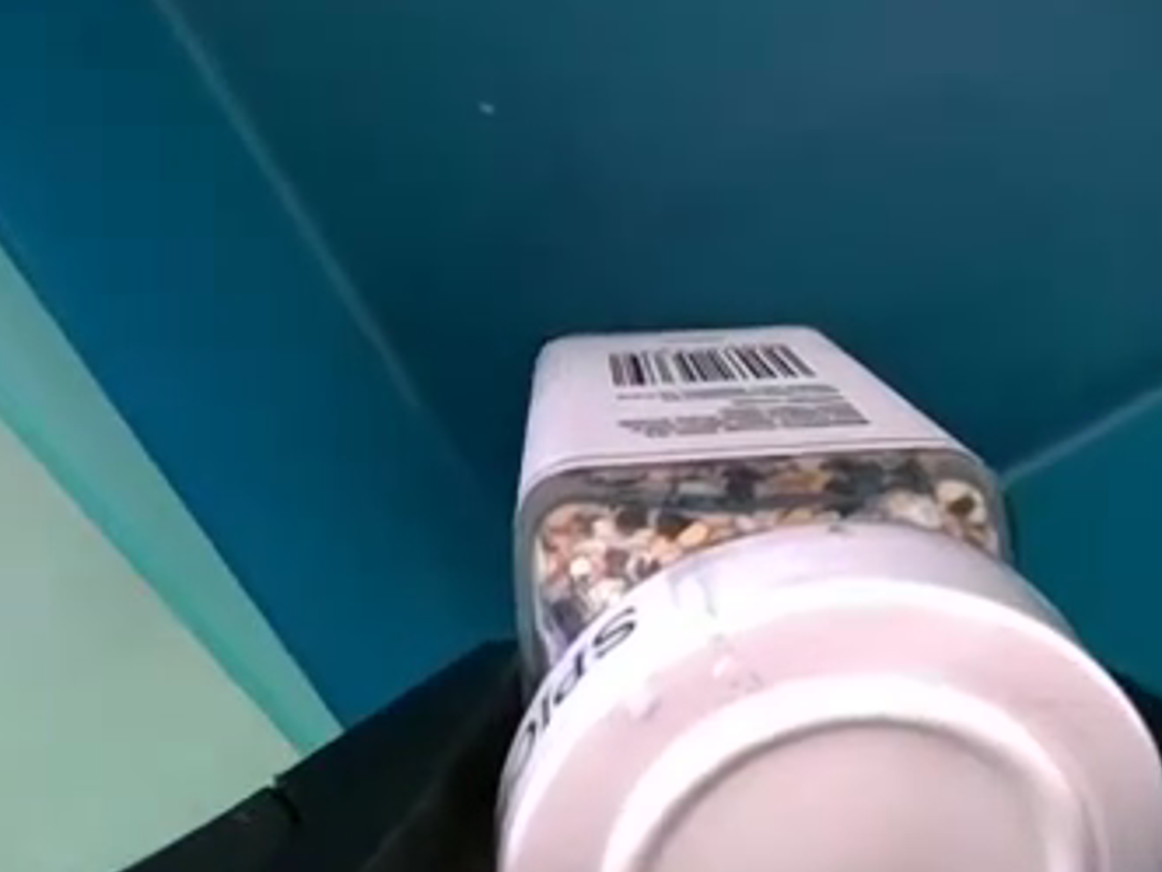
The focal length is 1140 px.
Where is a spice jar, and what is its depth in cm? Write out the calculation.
Position in the image: (747, 604)
Edge pixels: (523, 716), (1142, 716)
Span in the image = 1142 − 523 = 619 px
Actual span ≈ 3.9 cm
Distance = focal length × actual span / span in the image = 1140 × 3.9 / 619 = 7.2 cm
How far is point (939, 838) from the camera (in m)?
0.07
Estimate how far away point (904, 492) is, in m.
0.09
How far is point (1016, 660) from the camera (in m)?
0.07
